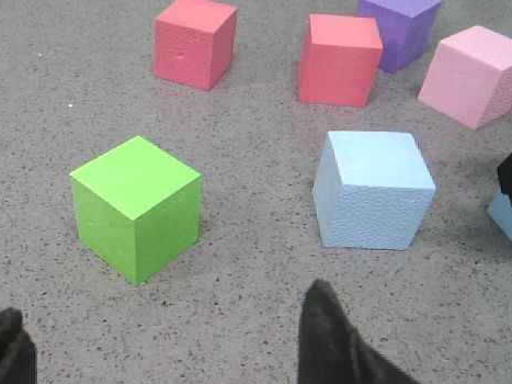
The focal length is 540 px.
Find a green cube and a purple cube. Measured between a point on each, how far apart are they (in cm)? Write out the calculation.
Green cube: pixel (137, 194), depth ~ 32.5 cm
Purple cube: pixel (405, 13), depth ~ 51.7 cm
Offset in the image plane ~ 30.3 cm
Depth offset = 51.7 - 32.5 = 19.2 cm
Distance = sqrt(offset in the image plane**2 + depth offset**2) = sqrt(30.3**2 + 19.2**2) = 35.9 cm
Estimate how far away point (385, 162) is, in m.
0.358
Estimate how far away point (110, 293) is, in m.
0.350
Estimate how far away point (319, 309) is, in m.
0.107
